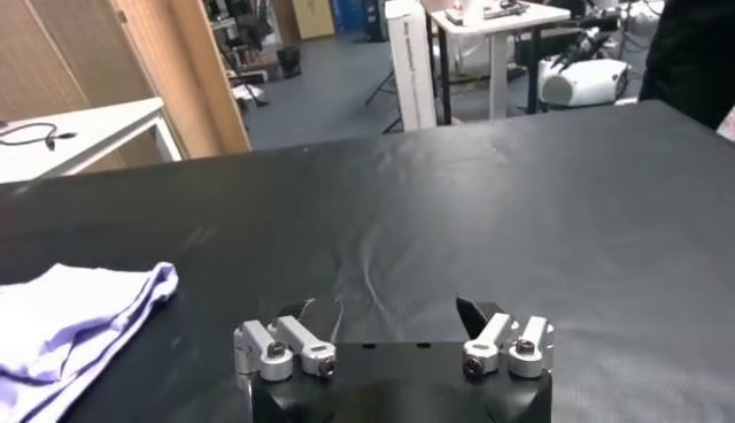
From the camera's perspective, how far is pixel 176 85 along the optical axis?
2084 mm

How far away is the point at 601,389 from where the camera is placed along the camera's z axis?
222mm

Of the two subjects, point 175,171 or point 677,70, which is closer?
point 175,171

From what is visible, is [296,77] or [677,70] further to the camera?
[296,77]

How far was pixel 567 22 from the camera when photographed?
50.40 inches

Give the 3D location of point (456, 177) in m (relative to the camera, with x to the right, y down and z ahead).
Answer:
(0.103, -0.049, 0.454)

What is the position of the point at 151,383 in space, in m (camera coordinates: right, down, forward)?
(-0.166, 0.124, 0.284)

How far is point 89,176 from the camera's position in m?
0.69

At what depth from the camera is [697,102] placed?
2.476ft

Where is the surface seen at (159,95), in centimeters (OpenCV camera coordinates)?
(-108.2, -62.7, 192.2)

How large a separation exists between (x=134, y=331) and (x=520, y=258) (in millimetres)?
341

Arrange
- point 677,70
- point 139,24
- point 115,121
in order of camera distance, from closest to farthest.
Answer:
1. point 677,70
2. point 115,121
3. point 139,24

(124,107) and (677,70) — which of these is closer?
(677,70)

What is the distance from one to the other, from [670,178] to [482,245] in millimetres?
212

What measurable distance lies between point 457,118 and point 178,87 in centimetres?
182.8

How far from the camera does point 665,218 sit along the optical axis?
0.33 meters

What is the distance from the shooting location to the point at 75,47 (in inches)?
70.49

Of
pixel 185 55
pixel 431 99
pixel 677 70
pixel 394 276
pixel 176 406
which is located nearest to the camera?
pixel 176 406

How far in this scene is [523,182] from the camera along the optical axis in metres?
0.42

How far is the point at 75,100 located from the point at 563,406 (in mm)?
2503

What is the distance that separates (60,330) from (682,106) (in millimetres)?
1070

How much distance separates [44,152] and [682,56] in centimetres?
143.5

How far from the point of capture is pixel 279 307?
1.073 feet
